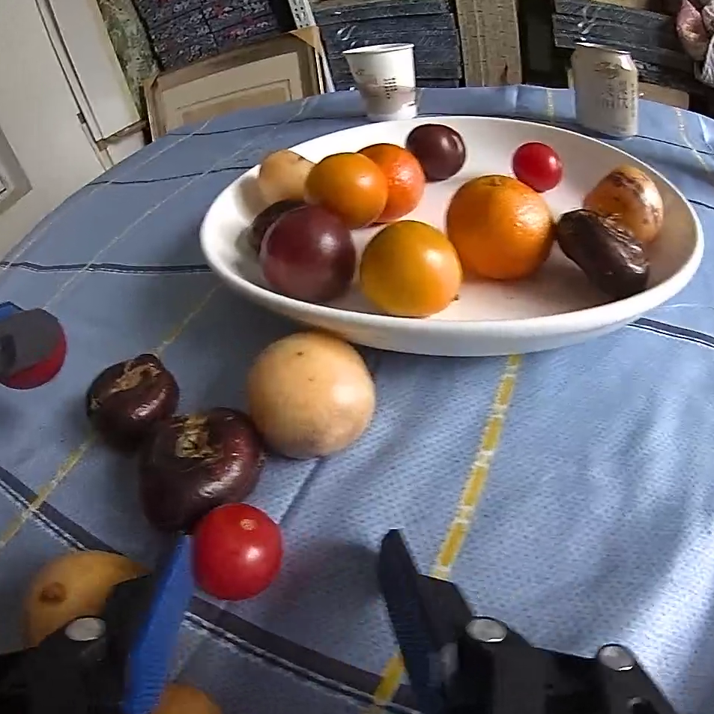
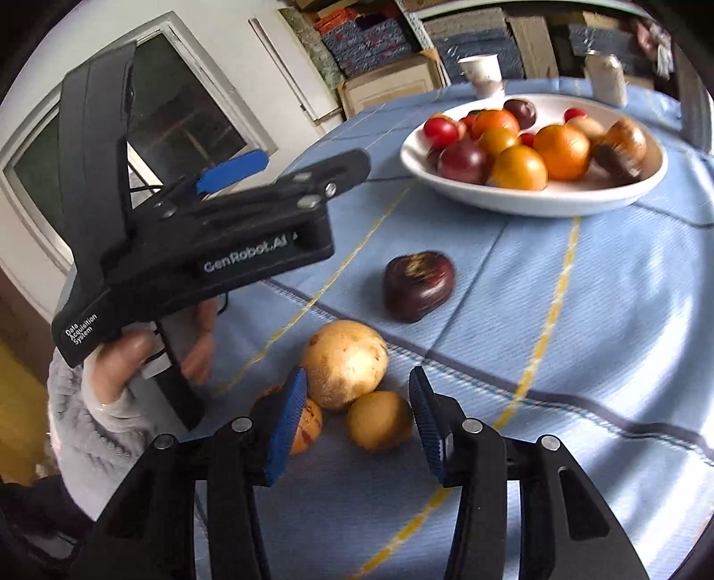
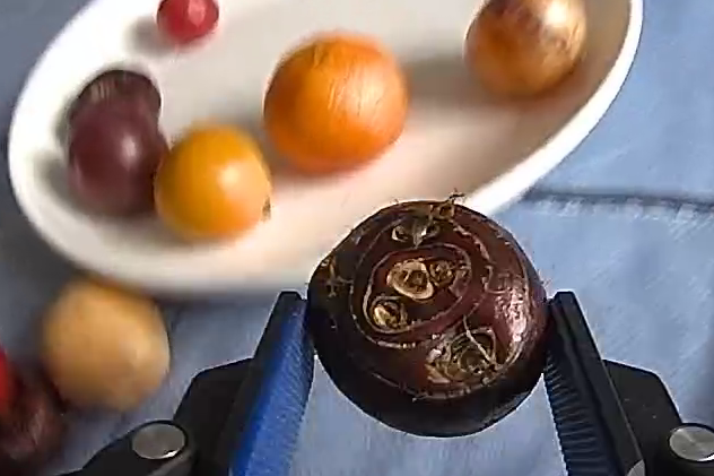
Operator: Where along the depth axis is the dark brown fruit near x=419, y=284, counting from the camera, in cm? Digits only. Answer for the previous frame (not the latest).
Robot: 14.8
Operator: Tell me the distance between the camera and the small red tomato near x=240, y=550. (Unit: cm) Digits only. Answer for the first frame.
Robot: 11.8
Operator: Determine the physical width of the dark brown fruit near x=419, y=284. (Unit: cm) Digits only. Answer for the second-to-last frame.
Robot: 4.4
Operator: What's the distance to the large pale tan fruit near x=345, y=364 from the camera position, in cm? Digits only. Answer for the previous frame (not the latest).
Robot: 12.4
